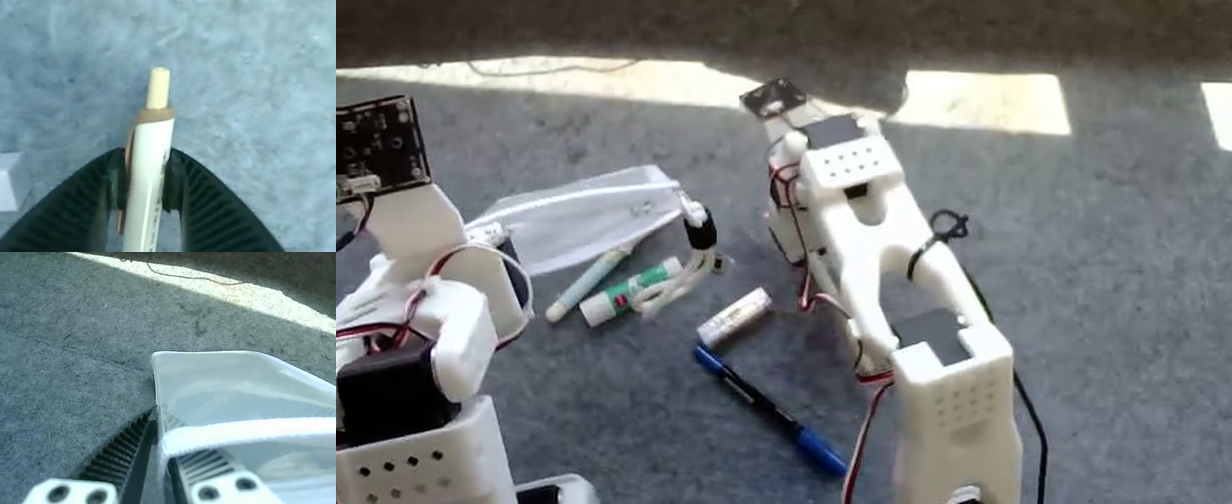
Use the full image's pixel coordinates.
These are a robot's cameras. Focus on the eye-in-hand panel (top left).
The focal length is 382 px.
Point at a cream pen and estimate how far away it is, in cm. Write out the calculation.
Pixel: (154, 100)
Edges: (130, 178), (163, 182)
Span in pixels = √((163 − 130)² + (182 − 178)²) = 33 px
Physical span ≈ 1.1 cm
Depth = focal length × physical span / span in pixels = 382 × 1.1 / 33 = 12.7 cm
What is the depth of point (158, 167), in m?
0.118
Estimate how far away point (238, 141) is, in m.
0.133
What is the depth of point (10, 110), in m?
0.130
